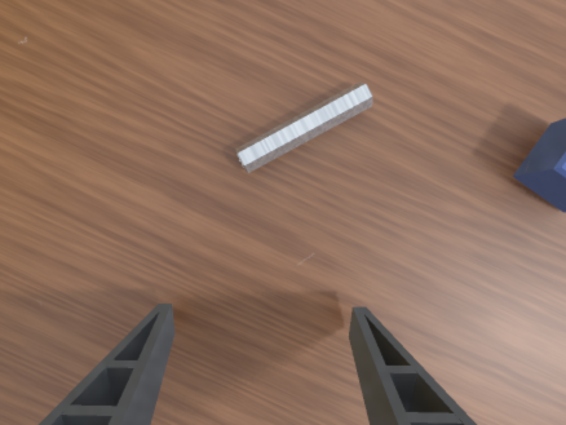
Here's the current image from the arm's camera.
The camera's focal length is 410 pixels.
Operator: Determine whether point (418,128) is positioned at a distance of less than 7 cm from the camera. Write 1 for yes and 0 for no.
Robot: 0
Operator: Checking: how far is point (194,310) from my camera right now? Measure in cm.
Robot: 13.6 cm
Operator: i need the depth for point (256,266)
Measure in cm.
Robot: 13.8 cm
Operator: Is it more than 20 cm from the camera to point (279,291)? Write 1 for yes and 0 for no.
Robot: 0
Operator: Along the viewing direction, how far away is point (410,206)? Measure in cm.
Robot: 14.1 cm
